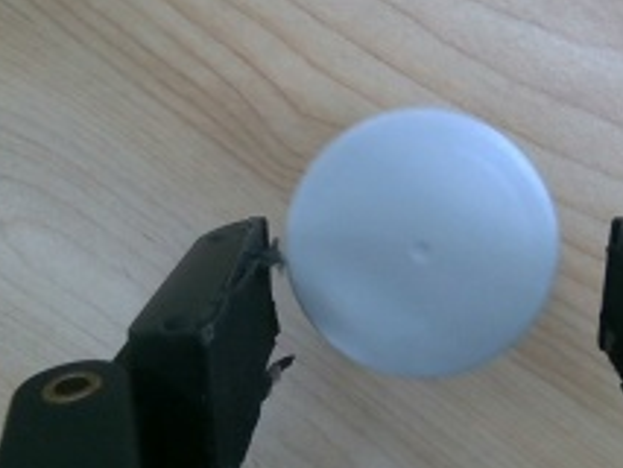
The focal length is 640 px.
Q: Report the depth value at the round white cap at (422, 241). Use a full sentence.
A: The round white cap at (422, 241) sits 8.9 centimeters from the camera.
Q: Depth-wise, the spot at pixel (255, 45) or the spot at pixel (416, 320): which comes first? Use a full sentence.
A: Comparing how far the spot at pixel (255, 45) and the spot at pixel (416, 320) are from the camera, the nearer is the spot at pixel (416, 320).
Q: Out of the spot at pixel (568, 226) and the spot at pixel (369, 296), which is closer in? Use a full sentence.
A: When the spot at pixel (568, 226) and the spot at pixel (369, 296) are compared by distance to the camera, the closer is the spot at pixel (369, 296).
